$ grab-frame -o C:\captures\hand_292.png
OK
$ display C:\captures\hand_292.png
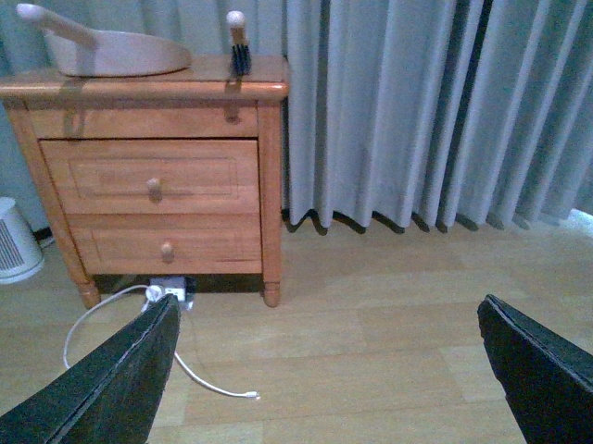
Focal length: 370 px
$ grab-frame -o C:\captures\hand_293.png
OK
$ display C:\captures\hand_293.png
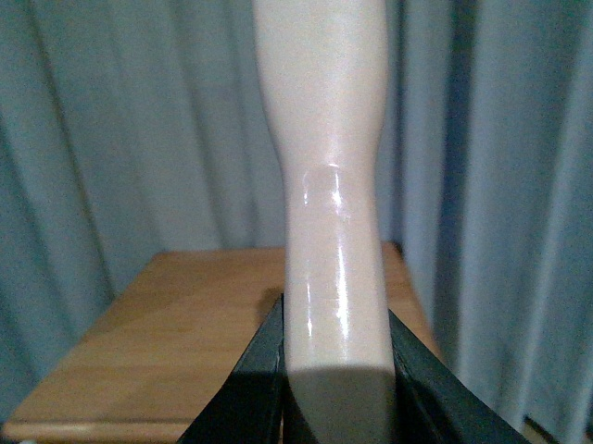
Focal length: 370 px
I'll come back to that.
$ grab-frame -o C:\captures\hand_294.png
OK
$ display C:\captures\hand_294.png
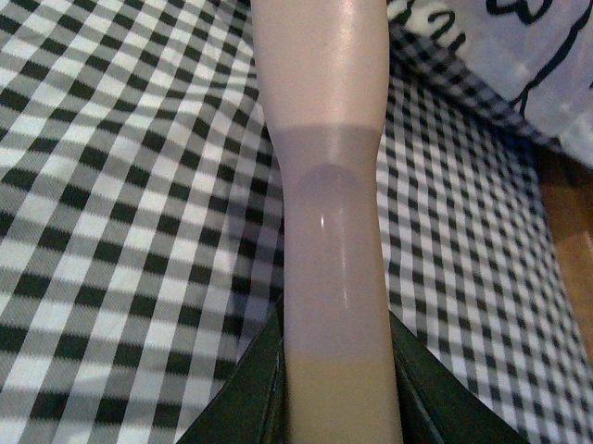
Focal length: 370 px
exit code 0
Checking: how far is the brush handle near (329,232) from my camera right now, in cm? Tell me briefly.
Its depth is about 8.2 cm.
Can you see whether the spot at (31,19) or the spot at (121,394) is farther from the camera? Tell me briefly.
That would be the spot at (31,19).
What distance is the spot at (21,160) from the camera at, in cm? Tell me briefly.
The depth is 14.9 cm.
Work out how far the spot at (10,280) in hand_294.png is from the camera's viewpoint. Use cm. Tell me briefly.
The spot at (10,280) in hand_294.png sits about 13.4 cm away.
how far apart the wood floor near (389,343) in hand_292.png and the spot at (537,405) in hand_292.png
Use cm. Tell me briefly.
That's roughly 78.6 cm.
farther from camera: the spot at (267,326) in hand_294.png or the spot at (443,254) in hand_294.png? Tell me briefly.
I think the spot at (443,254) in hand_294.png.
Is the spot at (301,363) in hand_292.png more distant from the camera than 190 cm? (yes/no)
no
